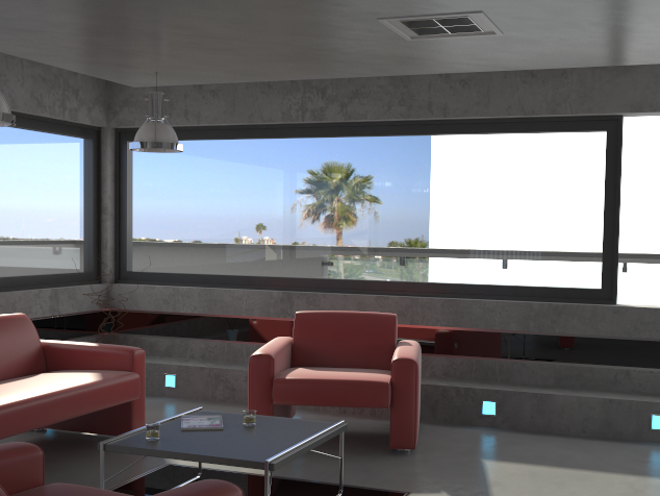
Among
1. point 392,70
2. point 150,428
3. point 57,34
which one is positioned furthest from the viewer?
point 392,70

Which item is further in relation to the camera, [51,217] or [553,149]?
[51,217]

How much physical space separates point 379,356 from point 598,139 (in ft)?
8.17

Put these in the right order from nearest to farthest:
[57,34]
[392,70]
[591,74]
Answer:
1. [57,34]
2. [392,70]
3. [591,74]

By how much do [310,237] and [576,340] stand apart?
2.51 metres

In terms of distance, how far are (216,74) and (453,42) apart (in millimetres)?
2047

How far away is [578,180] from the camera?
7466 millimetres

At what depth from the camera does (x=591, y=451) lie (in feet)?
21.0

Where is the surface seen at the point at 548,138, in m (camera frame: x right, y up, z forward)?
(1.78, 0.89, 7.55)

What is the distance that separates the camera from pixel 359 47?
570 centimetres

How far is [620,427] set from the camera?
6.81m

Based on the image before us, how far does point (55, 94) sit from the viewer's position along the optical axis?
8.16 m

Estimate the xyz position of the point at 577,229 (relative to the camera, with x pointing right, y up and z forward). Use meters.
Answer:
(2.01, 0.15, 7.47)

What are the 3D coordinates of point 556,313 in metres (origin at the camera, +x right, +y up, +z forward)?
(1.81, -0.52, 7.36)

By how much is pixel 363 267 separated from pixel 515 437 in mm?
2111

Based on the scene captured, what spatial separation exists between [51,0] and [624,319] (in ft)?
15.7

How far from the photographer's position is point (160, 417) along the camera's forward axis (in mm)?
7379

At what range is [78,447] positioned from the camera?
634 centimetres

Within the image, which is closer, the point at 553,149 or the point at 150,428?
the point at 150,428

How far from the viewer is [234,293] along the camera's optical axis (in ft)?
27.6

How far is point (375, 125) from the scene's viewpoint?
8.02 metres

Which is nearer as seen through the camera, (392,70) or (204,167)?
(392,70)

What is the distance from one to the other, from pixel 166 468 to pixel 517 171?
3765 mm
